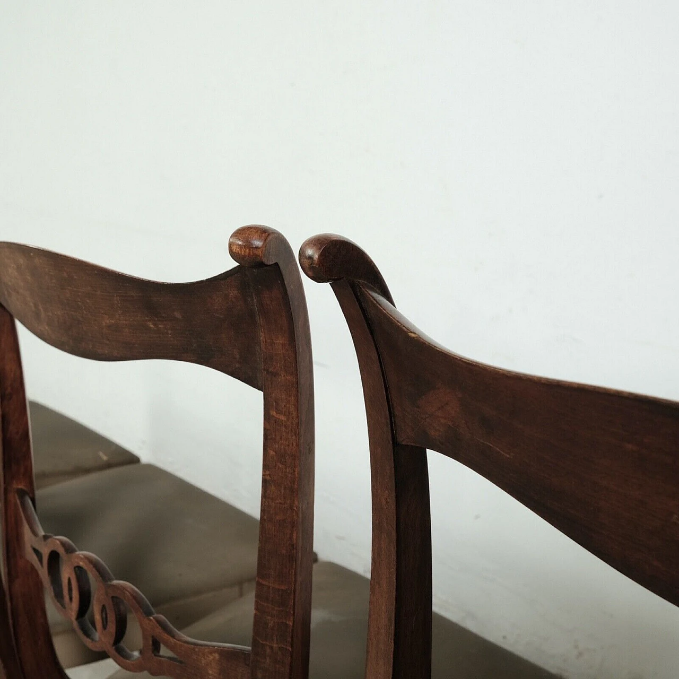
(1) Before I go further, how long is the circular cutout in carving at (55, 576) (meters)?
Solution: 0.05
(2) camera to the circular cutout in carving at (55, 576) distance pls
I need it in meters.
Solution: 1.22
